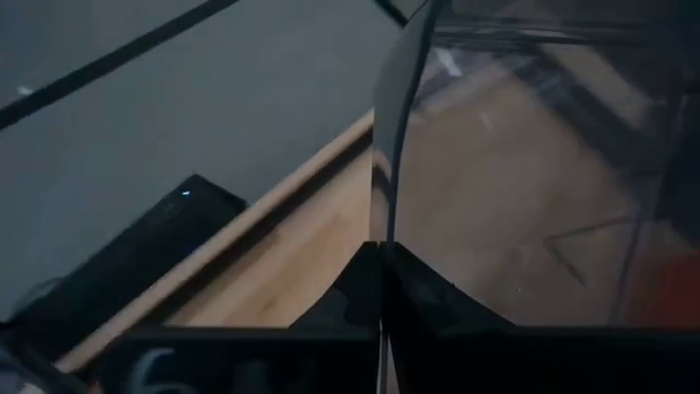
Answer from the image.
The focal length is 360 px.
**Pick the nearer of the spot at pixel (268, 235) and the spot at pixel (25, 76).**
the spot at pixel (268, 235)

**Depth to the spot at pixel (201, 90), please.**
4 ft

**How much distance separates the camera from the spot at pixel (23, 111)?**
4 ft

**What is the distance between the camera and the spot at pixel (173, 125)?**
4 ft

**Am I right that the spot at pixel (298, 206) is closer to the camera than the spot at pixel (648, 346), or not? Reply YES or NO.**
NO

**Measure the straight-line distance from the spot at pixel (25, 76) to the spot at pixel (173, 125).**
2 ft

